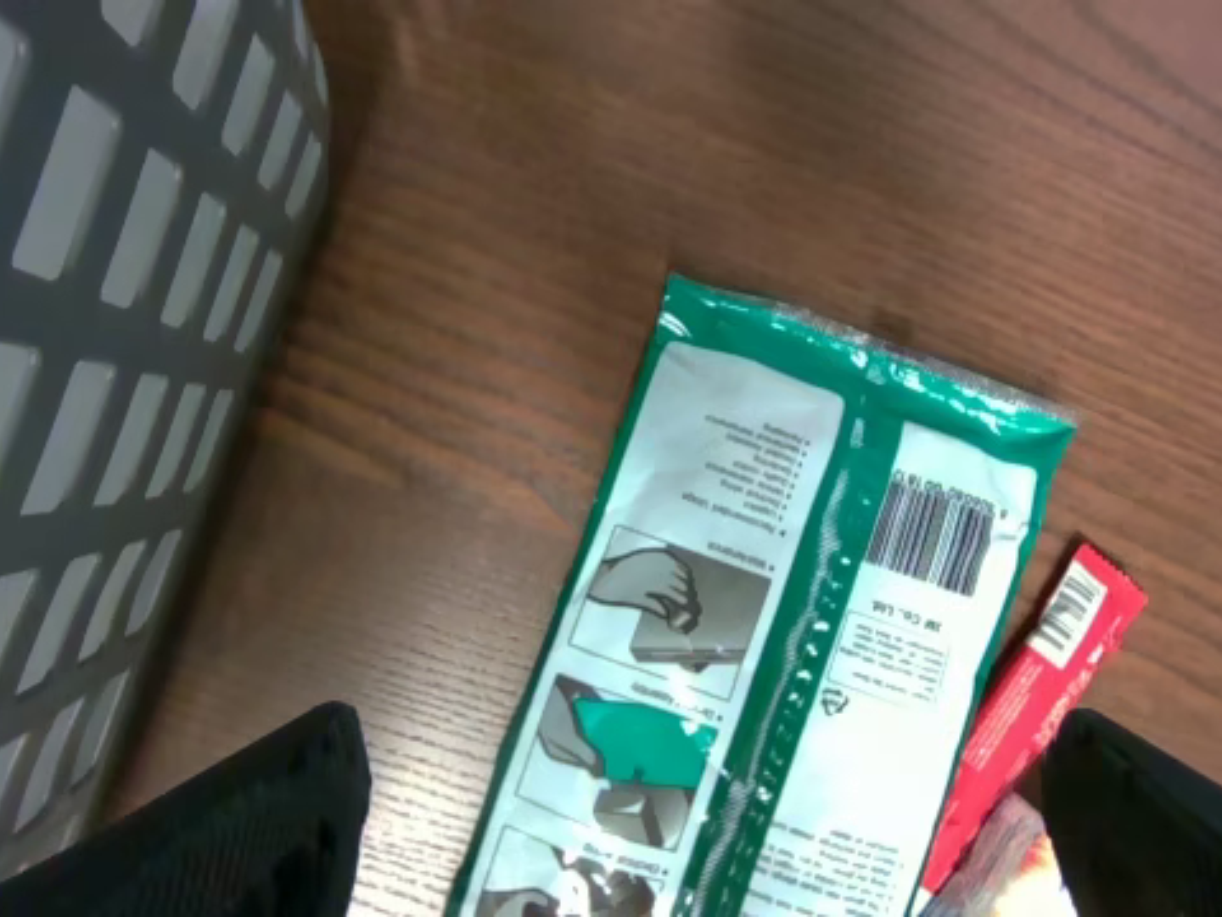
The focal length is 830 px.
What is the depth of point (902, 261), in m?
0.280
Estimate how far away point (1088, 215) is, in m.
0.290
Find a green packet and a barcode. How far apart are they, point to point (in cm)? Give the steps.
Green packet: pixel (737, 734), depth ≈ 24.8 cm
Barcode: pixel (930, 546), depth ≈ 25.8 cm
Difference across the image ≈ 8.2 cm
Depth difference = 25.8 - 24.8 = 1.0 cm
Straight-line distance = √(difference across the image² + depth difference²) = √(8.2² + 1.0²) = 8.3 cm
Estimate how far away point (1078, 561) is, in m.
0.278
